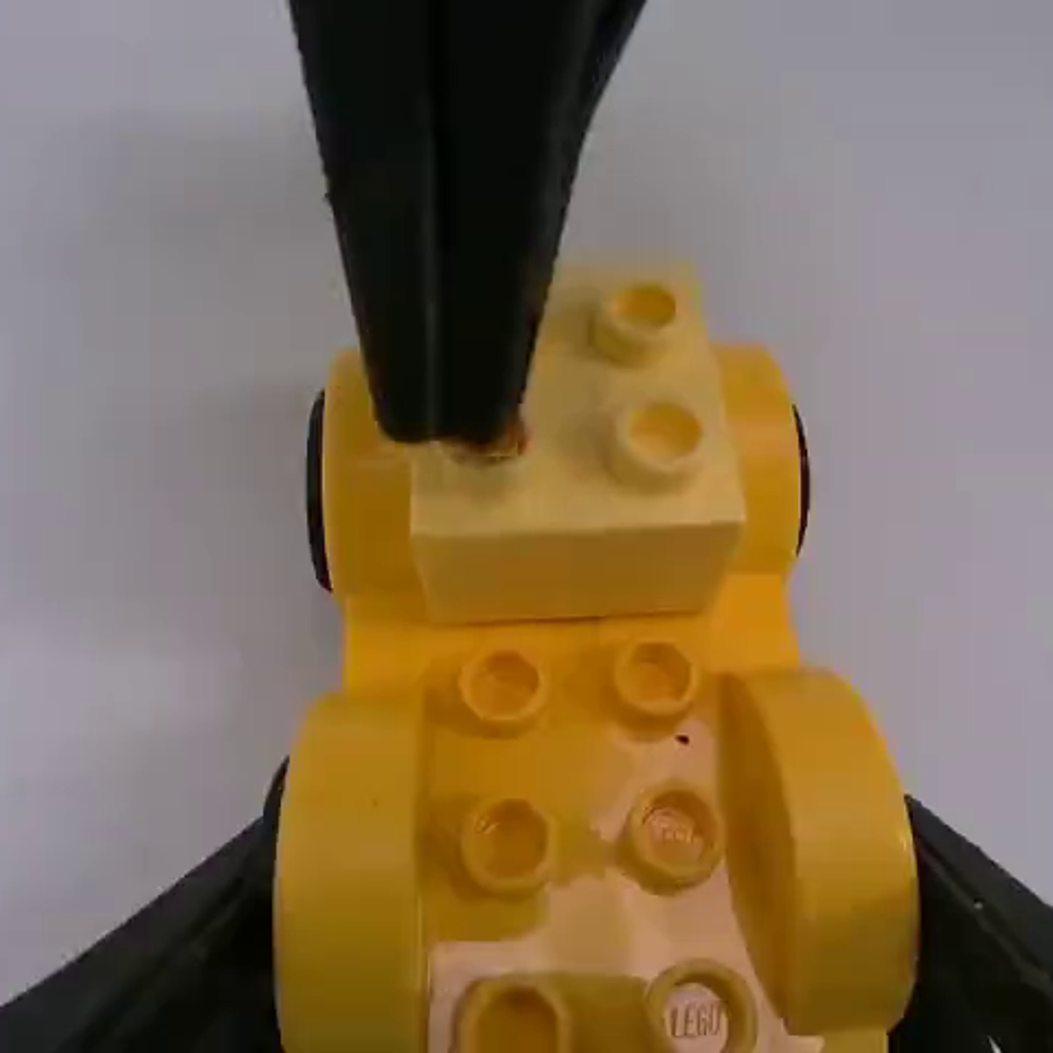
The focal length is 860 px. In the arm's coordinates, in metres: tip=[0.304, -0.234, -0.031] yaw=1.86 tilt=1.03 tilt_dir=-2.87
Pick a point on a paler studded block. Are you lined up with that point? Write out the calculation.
Paler studded block: at (575, 567)
Where the gripper would land if lowered vertically: (593, 845)
Error right in the image ≈ -0.002 m
Error up in the image ≈ 0.019 m
Image right, in the arm's axes = (cos(yaw), sin(yaw)) = (cos(1.86), sin(1.86)) = (-0.285, 0.958)
Image up, in the arm's axes = (-sin(yaw), cos(yaw)) = (-0.958, -0.285)
Move = error right × image right + error up × image up = -0.002 × (-0.285, 0.958) + 0.019 × (-0.958, -0.285) = (-0.018, -0.007) m
Target = tip + move = (0.304, -0.234) + (-0.018, -0.007) = (0.286, -0.241) m
Distance to move = √((-0.018)² + (-0.007)²) = 0.019 m
Lined up (within 0.02 m)? 0.019 < 0.02, so yes
